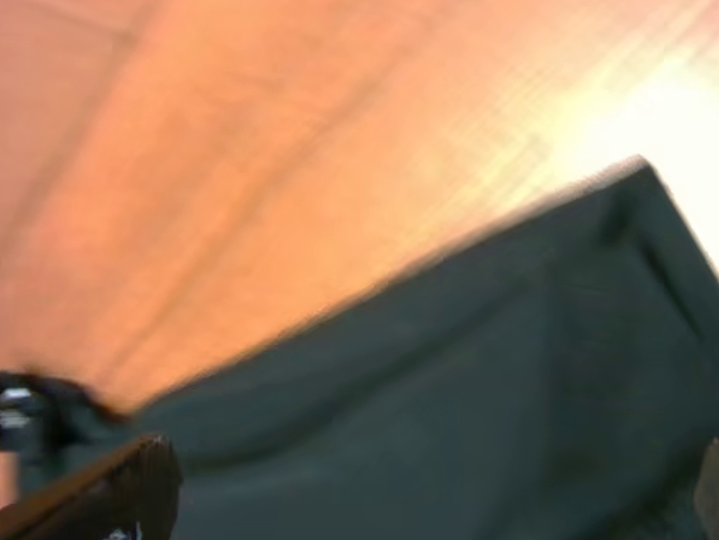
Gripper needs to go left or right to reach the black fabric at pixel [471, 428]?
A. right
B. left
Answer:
A
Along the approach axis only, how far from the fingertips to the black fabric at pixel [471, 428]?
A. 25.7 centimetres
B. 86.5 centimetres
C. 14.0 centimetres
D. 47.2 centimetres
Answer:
C
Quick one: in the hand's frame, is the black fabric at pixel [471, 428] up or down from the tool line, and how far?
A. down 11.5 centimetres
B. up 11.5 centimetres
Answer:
A
